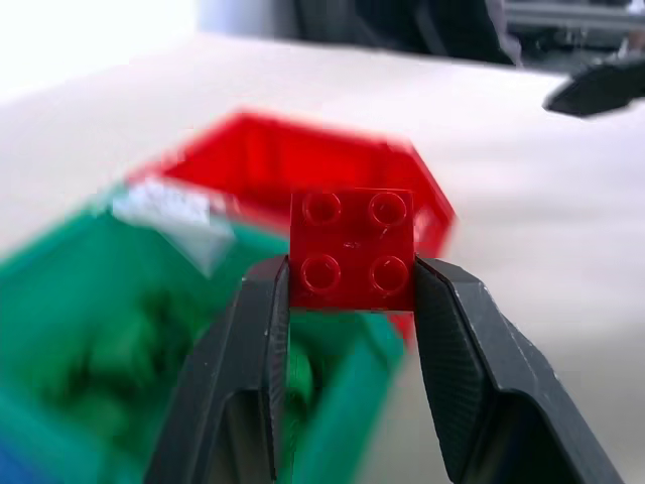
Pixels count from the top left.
I'd like to know the width of the red block seen at x=353, y=249. I need it in metres.
=> From the image, the width of the red block seen at x=353, y=249 is estimated at 0.029 metres.
Give the depth of the red block seen at x=353, y=249 relative to the camera. I need it in metres.
=> The depth of the red block seen at x=353, y=249 is 0.094 metres.
